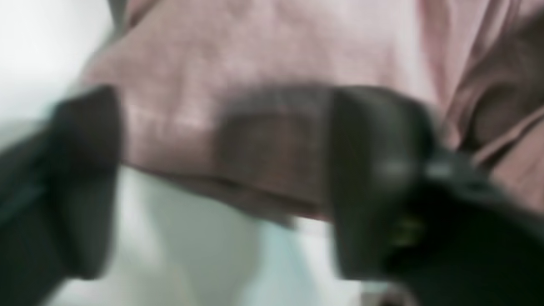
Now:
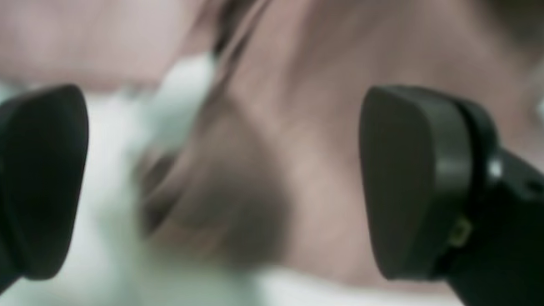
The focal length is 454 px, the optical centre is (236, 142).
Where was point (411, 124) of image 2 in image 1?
on the gripper
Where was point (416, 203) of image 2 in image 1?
on the gripper
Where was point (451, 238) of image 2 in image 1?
on the gripper
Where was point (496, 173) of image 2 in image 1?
on the gripper
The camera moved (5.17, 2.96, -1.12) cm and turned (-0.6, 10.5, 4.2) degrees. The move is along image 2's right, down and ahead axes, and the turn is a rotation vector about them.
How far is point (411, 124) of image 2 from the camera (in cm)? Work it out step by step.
Same point in image 1: it moves with the camera, so can't triangulate
Depth ≈ 7.9 cm
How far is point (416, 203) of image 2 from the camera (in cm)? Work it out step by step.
Same point in image 1: it moves with the camera, so can't triangulate
Depth ≈ 7.6 cm
